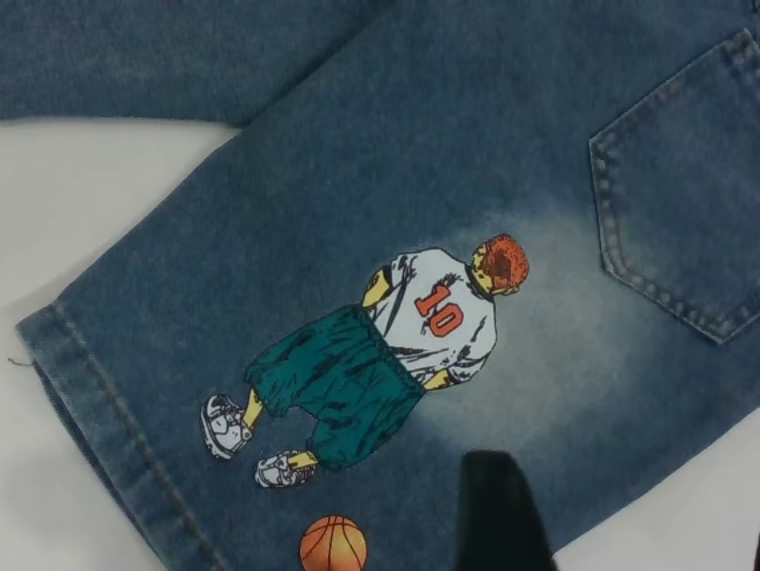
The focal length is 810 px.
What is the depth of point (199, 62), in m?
0.36
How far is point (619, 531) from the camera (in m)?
0.38
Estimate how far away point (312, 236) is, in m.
0.35
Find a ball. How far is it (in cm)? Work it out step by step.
Location: (335, 552)
Edge pixels: (300, 550), (367, 550)
Size in pixels = 367 − 300 = 67 px
Real size ≈ 2.8 cm
Distance from the camera = focal length × real size ÷ size in pixels = 810 × 2.8 ÷ 67 = 33.9 cm
